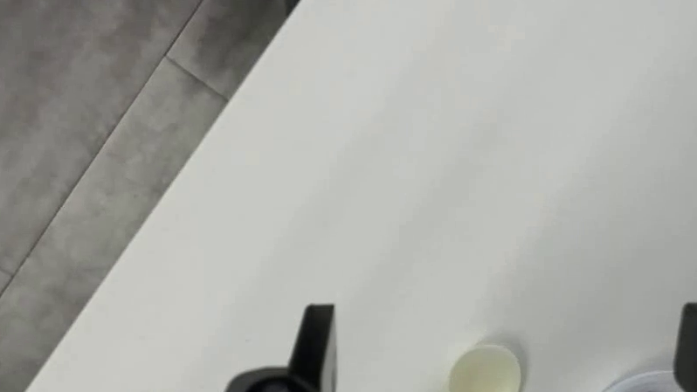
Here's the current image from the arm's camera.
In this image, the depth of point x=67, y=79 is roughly 110.0 centimeters.
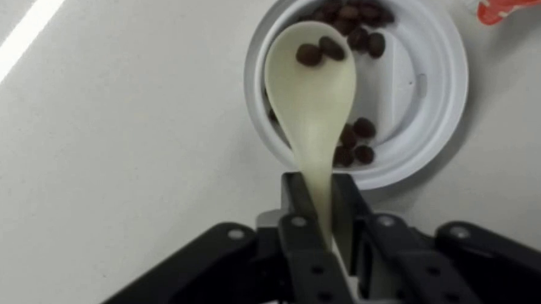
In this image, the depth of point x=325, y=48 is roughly 18.6 centimeters.
